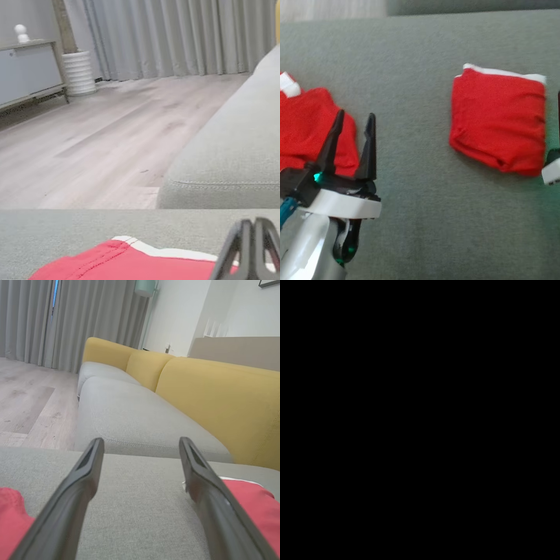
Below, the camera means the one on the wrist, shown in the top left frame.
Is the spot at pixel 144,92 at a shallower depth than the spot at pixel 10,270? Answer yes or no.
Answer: No
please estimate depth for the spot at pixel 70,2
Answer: Around 377 centimetres
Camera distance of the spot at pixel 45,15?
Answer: Around 346 centimetres
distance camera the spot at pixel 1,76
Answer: Around 260 centimetres
